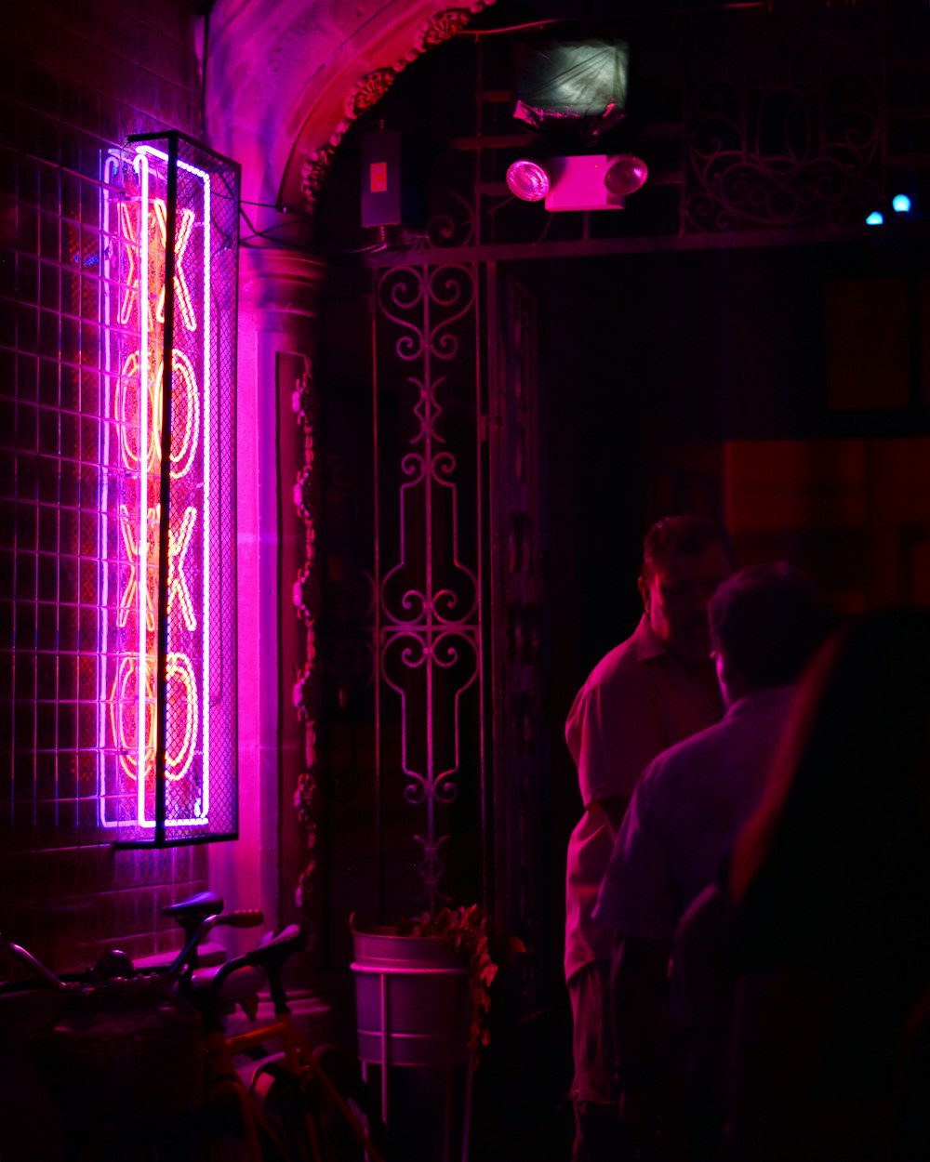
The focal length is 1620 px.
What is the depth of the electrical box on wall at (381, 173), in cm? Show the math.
Edge pixels: (381, 130), (381, 227)
Actual span ≈ 39.4 cm
Apparent span = 227 − 130 = 97 px
Depth = focal length × actual span ÷ apparent span = 1620 × 39.4 ÷ 97 = 658.0 cm
